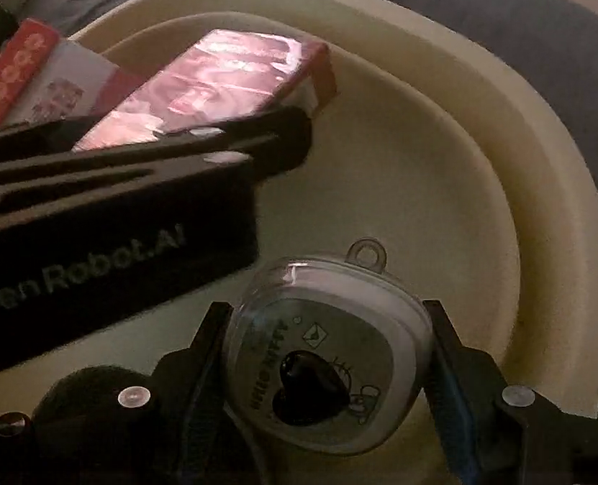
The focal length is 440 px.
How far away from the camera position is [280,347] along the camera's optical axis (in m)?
0.098

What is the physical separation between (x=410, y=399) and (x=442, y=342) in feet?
0.049

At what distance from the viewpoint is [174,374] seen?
0.297ft

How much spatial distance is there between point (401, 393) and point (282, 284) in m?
0.036

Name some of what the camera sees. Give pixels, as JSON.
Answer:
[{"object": "basin", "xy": [463, 53]}, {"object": "round clear plastic case", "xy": [330, 355]}, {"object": "pack", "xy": [211, 89]}]

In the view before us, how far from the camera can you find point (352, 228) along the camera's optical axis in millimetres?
150

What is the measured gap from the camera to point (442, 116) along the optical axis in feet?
0.469

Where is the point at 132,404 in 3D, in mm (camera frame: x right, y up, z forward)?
(-32, -32, 78)

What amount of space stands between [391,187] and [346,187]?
16mm

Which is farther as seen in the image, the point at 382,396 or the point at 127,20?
the point at 127,20

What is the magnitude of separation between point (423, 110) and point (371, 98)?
0.021 meters

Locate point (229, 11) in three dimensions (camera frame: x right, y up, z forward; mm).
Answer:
(-34, 108, 189)

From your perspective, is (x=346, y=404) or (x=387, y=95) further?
(x=387, y=95)

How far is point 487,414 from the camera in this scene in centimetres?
7.6

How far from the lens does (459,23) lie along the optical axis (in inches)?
7.73

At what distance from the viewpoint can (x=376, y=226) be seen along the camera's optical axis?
14.8 centimetres

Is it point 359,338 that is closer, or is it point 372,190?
point 359,338

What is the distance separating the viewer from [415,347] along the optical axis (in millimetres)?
92
